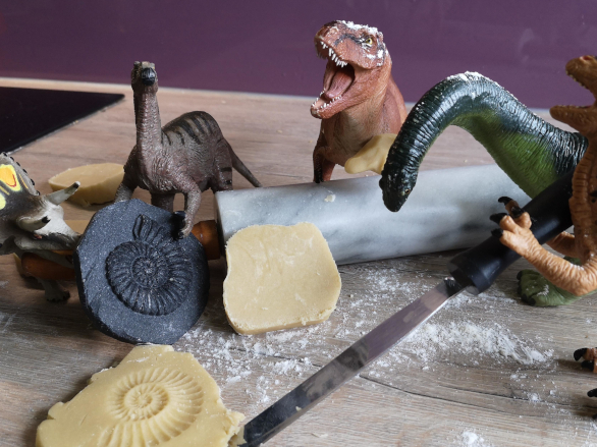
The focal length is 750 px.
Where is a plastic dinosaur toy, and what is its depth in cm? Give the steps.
Position in the image: (502, 142)
Edge pixels: (419, 101), (576, 296)
Size in pixels = √((576 − 419)² + (296 − 101)²) = 250 px
Physical size ≈ 15.4 cm
Depth = focal length × physical size / size in pixels = 750 × 15.4 / 250 = 46.2 cm
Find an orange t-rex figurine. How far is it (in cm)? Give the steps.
Position in the image: (354, 94)
Edge pixels: (327, 179), (362, 26)
Size in pixels = √((362 − 327)² + (179 − 26)²) = 157 px
Physical size ≈ 10.0 cm
Depth = focal length × physical size / size in pixels = 750 × 10.0 / 157 = 47.8 cm
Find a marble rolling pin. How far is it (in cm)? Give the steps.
Position in the image: (357, 214)
Edge pixels: (22, 259), (528, 198)
Size in pixels = √((528 − 22)² + (259 − 198)²) = 510 px
Physical size ≈ 33.8 cm
Depth = focal length × physical size / size in pixels = 750 × 33.8 / 510 = 49.7 cm
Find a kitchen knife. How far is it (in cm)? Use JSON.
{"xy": [405, 320], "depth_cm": 36.9}
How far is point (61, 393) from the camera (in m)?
0.410
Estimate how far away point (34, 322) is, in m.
0.458
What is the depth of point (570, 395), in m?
0.411
